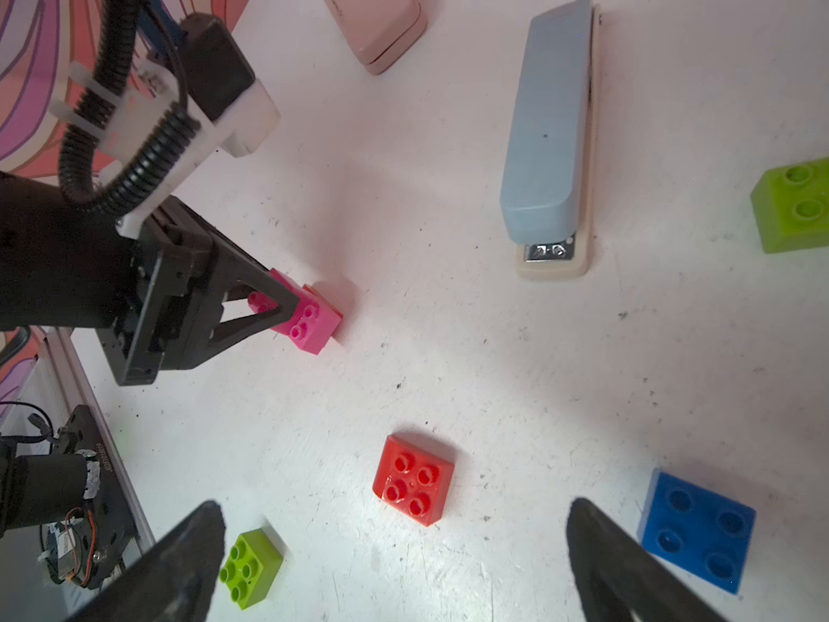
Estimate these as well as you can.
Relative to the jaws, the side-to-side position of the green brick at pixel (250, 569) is 0.103 m left.
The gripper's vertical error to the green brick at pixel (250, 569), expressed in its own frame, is 0.166 m down.
